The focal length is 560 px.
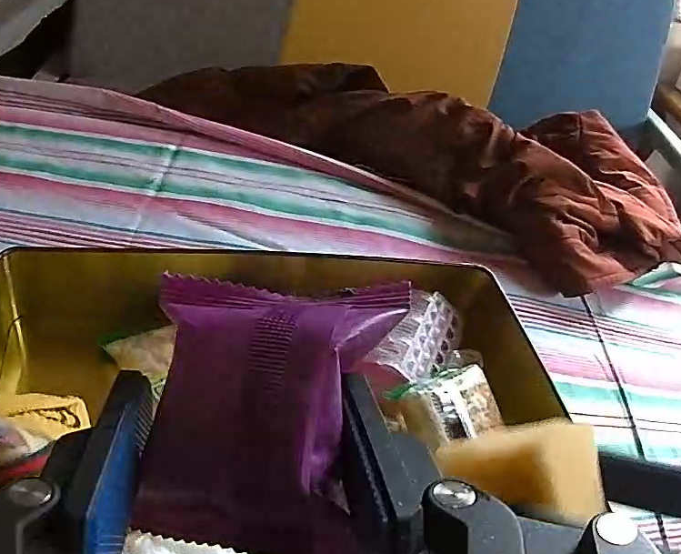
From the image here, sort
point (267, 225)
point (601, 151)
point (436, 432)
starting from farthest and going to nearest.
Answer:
point (601, 151)
point (267, 225)
point (436, 432)

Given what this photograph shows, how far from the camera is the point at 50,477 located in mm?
77

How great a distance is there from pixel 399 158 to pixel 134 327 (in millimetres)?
274

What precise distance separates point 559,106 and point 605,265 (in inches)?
25.82

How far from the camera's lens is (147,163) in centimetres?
40.1

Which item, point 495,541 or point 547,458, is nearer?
point 495,541

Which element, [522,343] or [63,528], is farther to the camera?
[522,343]

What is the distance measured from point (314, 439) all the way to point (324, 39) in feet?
2.898

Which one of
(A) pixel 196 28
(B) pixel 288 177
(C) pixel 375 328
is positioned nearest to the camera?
(C) pixel 375 328

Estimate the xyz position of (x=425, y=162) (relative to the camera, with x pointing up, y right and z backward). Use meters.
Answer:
(0.095, 0.073, -0.462)

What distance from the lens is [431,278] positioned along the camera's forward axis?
32.2cm

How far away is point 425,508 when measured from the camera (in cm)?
8.0

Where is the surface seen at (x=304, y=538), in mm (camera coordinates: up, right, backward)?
(-48, -5, -94)

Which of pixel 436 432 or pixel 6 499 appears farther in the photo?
pixel 436 432

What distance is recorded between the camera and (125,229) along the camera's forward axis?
34.6 cm

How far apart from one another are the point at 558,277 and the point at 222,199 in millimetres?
266

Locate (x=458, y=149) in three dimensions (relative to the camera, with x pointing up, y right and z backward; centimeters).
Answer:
(10.5, 10.2, -45.9)

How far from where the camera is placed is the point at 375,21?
2.834 feet

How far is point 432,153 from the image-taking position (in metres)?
0.462

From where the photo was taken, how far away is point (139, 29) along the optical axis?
83.5 centimetres

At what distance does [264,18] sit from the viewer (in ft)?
2.777

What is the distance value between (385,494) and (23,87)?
50.8 cm

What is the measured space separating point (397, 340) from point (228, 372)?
0.640 ft
